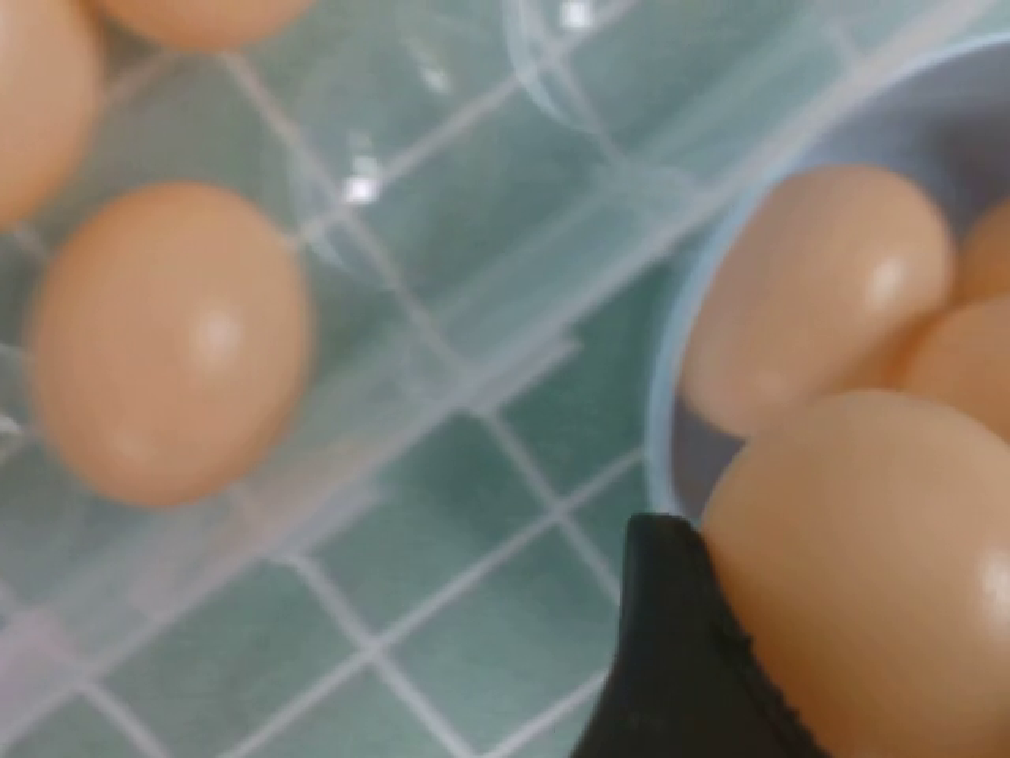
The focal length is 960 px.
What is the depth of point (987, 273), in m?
0.164
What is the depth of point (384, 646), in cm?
19.5
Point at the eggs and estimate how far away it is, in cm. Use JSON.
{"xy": [166, 340], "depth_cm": 13.9}
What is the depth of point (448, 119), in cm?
17.5
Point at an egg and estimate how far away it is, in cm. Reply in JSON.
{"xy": [886, 569], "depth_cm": 10.0}
